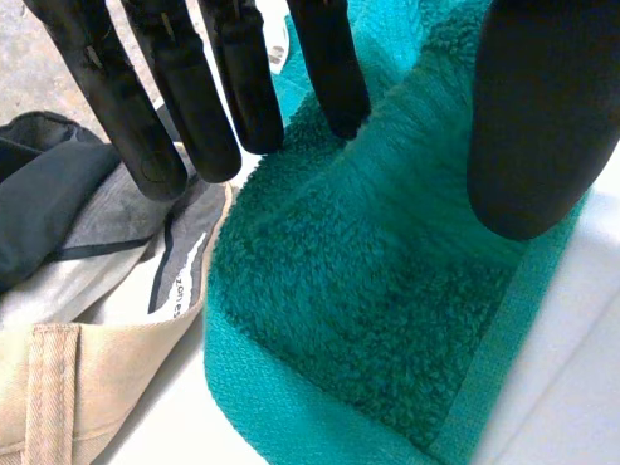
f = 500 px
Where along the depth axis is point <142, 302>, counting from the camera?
Somewhere near 21.5 cm.
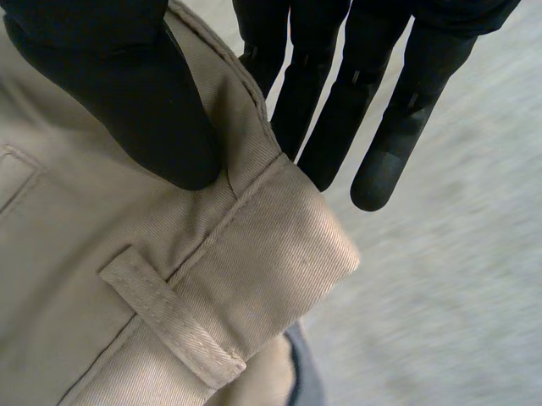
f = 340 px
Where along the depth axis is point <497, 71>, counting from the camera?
Somewhere near 50.3 cm.
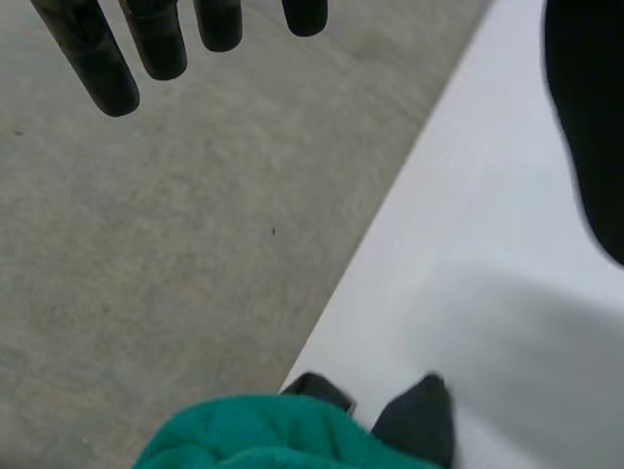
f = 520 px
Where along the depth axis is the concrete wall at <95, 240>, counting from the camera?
Somewhere near 54.1 cm.
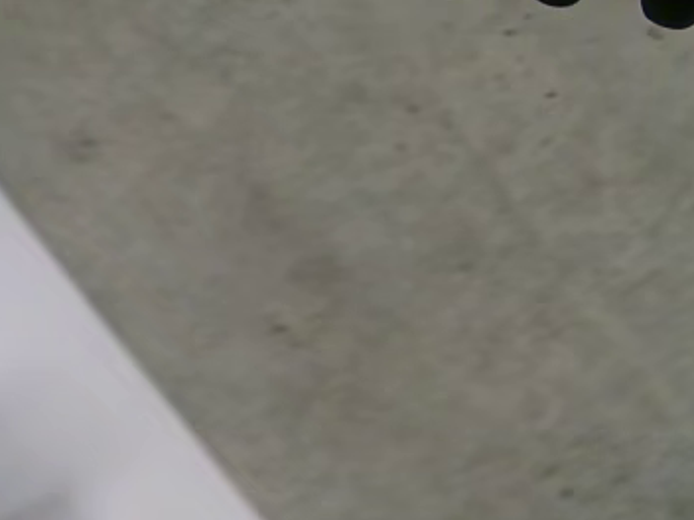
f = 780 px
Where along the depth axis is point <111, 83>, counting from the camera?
Somewhere near 56.7 cm.
